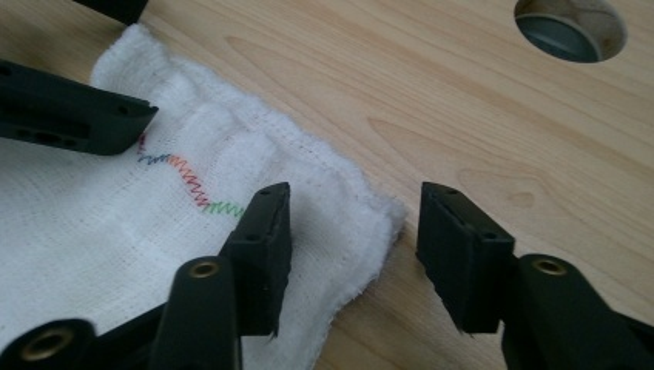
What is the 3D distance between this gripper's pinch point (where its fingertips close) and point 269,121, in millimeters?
46

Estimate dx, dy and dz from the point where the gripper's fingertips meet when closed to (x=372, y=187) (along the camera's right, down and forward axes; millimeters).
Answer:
(8, -6, 9)

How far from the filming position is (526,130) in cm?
13.2

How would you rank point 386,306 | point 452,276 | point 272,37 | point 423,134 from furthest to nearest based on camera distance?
point 272,37 > point 423,134 > point 386,306 > point 452,276

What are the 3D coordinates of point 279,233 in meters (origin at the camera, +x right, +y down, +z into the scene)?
(-0.010, 0.011, 0.074)

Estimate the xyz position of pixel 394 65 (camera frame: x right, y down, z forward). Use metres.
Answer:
(0.029, -0.052, 0.145)

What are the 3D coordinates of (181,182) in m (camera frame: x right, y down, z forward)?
(-0.048, -0.001, 0.110)

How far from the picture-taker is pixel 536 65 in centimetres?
14.6

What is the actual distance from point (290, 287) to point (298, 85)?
0.288ft

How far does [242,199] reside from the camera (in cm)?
9.3

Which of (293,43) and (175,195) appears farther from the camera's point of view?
(293,43)

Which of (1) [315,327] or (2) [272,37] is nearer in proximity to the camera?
(1) [315,327]

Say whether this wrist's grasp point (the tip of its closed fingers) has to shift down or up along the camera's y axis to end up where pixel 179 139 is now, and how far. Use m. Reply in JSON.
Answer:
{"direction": "up", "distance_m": 0.022}

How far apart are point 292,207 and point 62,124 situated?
0.257ft

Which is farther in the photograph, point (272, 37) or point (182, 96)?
point (272, 37)

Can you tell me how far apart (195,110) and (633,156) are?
0.167m

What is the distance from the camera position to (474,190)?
4.79 inches

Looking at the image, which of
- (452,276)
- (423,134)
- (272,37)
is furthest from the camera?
(272,37)

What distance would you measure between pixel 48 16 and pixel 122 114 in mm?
106

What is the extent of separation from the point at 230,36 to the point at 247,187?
0.300 feet

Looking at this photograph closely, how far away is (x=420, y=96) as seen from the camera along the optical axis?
13.9cm

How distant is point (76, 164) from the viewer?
11.5 cm

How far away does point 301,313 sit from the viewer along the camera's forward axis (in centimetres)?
8.2

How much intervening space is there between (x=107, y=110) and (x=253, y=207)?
0.204 feet

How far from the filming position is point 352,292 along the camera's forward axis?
101 mm

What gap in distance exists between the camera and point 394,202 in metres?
0.114

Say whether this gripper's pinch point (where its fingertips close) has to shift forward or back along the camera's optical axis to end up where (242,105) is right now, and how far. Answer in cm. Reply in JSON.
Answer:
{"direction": "forward", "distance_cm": 1.9}
